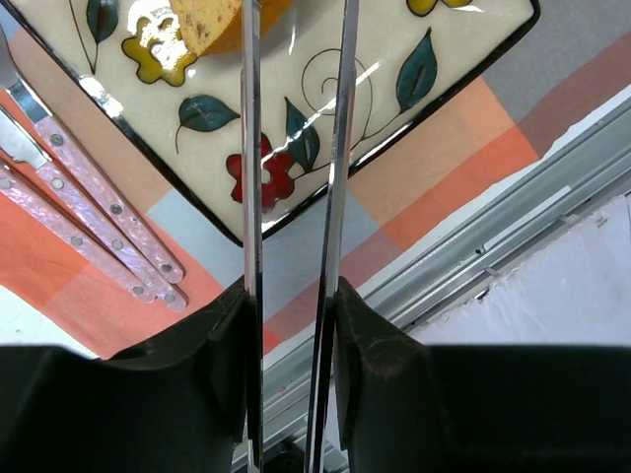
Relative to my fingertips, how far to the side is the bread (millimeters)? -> Left 42 millimetres
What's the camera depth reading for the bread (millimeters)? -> 180 millimetres
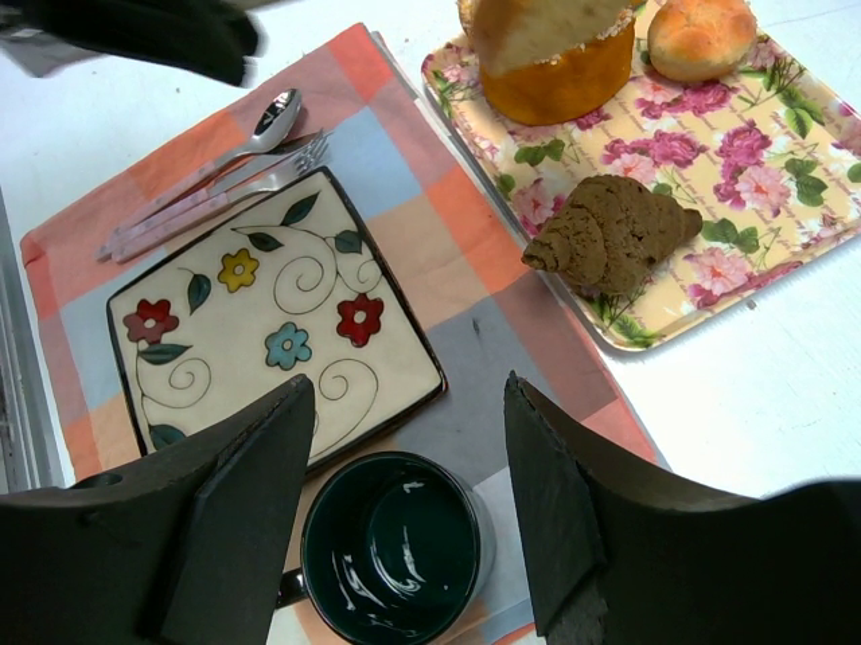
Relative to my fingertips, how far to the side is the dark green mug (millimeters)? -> Left 13 millimetres
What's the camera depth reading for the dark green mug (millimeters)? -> 308 millimetres
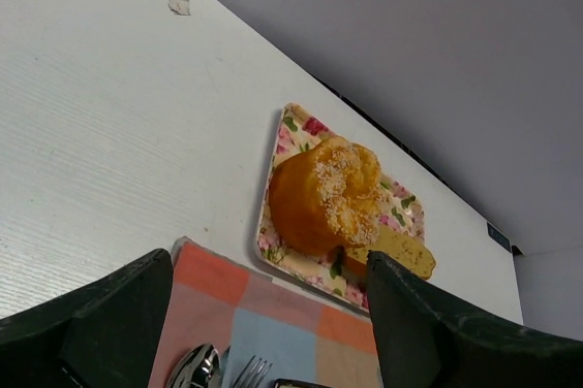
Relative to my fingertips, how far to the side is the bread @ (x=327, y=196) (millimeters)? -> Right 47 millimetres
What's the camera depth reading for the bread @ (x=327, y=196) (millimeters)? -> 379 millimetres
